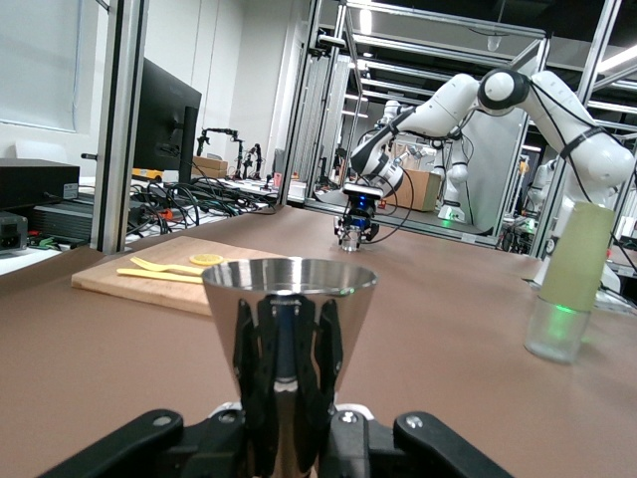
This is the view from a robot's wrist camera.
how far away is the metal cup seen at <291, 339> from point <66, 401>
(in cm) approx. 30.5 centimetres
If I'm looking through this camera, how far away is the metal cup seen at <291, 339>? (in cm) approx. 8.7 centimetres
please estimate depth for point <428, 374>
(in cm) approx. 45.4 centimetres
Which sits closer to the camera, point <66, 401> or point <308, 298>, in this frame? point <308, 298>
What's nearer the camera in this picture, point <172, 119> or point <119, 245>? point <119, 245>
